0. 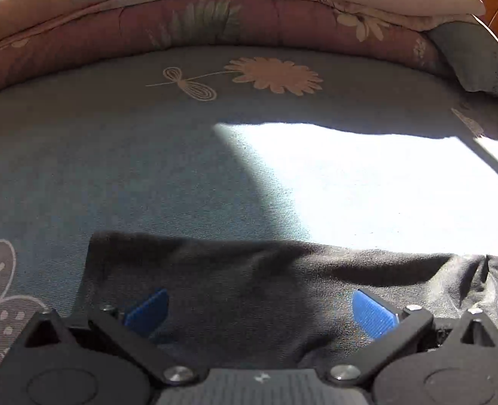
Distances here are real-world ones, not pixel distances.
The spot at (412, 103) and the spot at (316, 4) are 0.256 metres apart.
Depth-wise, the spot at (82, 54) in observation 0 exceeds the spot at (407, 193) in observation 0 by 0.114 metres.
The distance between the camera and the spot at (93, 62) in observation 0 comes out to 0.379 metres.
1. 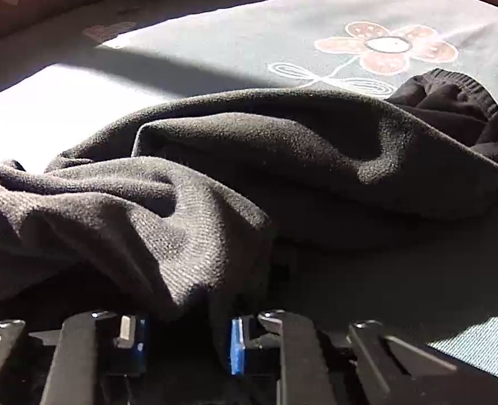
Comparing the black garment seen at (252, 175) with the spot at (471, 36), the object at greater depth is the spot at (471, 36).
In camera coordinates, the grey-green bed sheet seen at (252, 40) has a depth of 0.442 metres.
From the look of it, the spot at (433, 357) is 0.081 metres from the camera.
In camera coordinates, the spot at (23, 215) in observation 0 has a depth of 0.184 metres.
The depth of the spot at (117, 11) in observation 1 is 0.586 metres.
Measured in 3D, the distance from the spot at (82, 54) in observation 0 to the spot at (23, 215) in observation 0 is 0.306 metres.
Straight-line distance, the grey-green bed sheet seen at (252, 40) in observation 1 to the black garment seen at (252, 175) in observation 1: 0.320 metres.
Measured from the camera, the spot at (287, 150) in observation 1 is 0.164 metres away.
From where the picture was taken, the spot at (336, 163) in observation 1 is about 0.167 metres away.
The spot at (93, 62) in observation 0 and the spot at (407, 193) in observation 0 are 0.487 metres apart.
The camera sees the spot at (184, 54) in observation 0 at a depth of 0.397 metres.
